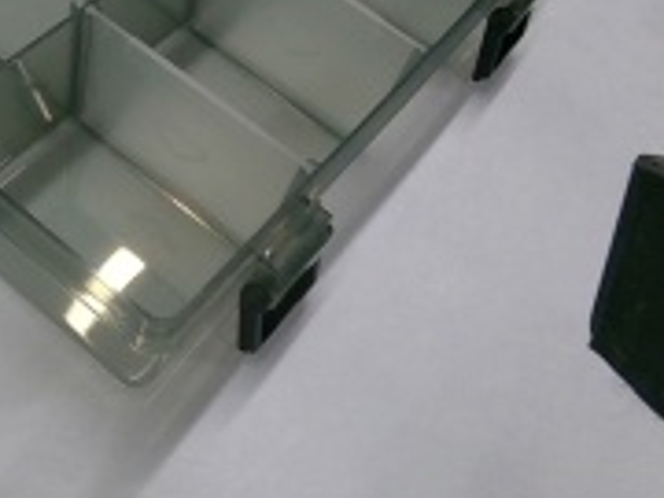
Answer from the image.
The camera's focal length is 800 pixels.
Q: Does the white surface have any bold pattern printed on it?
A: No, it looks plain.
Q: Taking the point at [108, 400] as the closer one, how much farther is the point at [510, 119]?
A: 8.3 centimeters behind.
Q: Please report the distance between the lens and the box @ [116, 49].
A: The depth is 17.5 centimeters.
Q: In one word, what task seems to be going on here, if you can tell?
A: Unclear
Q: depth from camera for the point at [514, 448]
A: I'd estimate 20.1 centimeters.
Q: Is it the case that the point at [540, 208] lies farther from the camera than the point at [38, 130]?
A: Yes.
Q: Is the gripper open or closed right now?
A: I can't tell, because only a dark piece at the right edge is in view and it may not even be part of the gripper.
